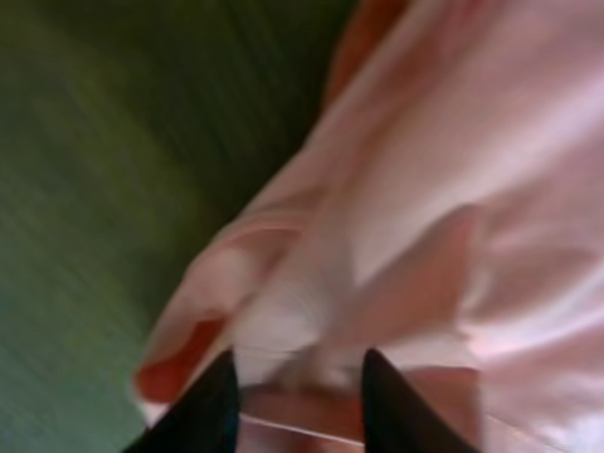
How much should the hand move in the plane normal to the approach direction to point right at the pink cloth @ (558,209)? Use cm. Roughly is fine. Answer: right: 7, up: 3
